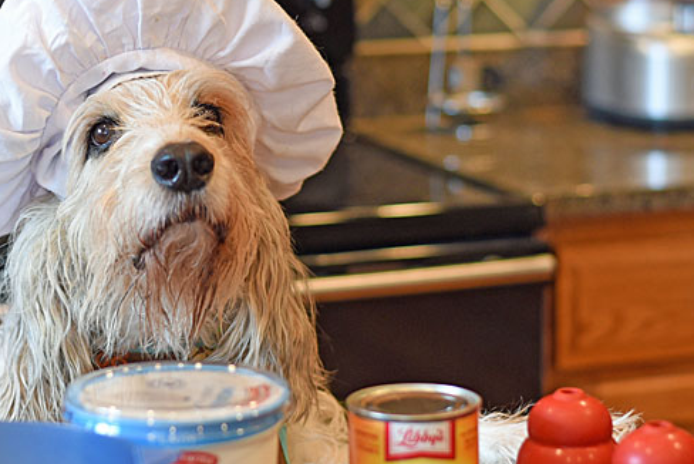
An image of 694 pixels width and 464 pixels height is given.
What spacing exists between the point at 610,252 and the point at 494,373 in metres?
0.25

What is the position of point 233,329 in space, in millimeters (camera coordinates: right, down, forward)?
(-96, 83, 1287)

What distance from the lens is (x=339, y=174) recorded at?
225 centimetres

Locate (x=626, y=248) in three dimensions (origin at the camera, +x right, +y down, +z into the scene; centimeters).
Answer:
(39, 2, 214)

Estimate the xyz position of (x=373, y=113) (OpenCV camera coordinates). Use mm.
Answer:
(47, -214, 2743)

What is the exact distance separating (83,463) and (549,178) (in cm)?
143

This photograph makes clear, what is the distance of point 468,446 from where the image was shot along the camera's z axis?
0.86 meters

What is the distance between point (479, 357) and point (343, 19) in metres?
0.70

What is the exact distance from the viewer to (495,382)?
2.05m

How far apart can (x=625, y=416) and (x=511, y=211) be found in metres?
0.85

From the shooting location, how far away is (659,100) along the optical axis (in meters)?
2.55

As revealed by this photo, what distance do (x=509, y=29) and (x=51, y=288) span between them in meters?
1.69

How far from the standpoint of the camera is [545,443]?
910 millimetres

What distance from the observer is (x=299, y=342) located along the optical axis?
1.29 meters

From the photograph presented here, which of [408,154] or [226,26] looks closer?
[226,26]

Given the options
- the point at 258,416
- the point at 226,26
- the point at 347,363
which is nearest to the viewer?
the point at 258,416

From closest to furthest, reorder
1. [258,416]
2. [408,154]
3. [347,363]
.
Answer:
[258,416] → [347,363] → [408,154]

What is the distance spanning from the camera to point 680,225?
217 cm

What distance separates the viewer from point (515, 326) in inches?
80.5

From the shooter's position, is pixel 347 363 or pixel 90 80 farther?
pixel 347 363

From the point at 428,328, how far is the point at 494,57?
36.4 inches

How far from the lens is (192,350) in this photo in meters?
1.26
